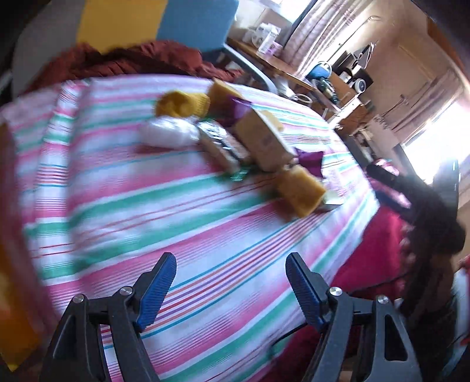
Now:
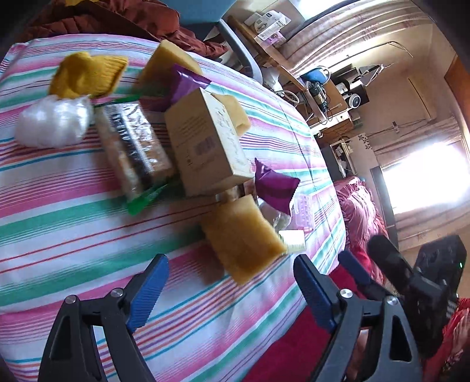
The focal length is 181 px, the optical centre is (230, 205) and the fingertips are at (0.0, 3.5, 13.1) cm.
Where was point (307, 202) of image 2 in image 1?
[338, 177]
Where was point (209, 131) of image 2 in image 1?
[267, 132]
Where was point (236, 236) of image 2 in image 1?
[296, 186]
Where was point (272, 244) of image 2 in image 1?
[317, 187]
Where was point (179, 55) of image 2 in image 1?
[228, 88]
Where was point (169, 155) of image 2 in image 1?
[246, 148]
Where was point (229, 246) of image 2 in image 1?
[294, 193]
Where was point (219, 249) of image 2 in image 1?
[289, 195]
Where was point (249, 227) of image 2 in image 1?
[302, 180]
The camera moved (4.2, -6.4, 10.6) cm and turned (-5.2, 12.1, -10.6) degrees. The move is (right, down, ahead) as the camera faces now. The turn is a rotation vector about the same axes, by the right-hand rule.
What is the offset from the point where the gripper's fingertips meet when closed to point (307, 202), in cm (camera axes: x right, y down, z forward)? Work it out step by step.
Match in image 1: (338, 177)
Lens distortion: too large to triangulate
Depth by eye ~ 29.8 cm
Right of the camera ~ 13.5 cm
Down from the camera ~ -0.5 cm
Offset = (right, down, depth) - fingertips = (13.5, -0.5, 29.8) - (0.0, 3.5, 13.1) = (13.5, -4.0, 16.7) cm
If I closed now, would that point be between the fingertips? no
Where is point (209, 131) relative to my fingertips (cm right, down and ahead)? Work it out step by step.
Match in image 1: (267, 132)
Lens distortion: too large to triangulate
Depth by eye ~ 14.3 cm
Right of the camera ~ -1.8 cm
Down from the camera ~ -6.3 cm
Offset = (right, down, depth) - fingertips = (-1.8, -6.3, 14.3) - (0.0, 3.5, 13.1) = (-1.8, -9.8, 1.2) cm
If I closed now, would that point be between the fingertips? no
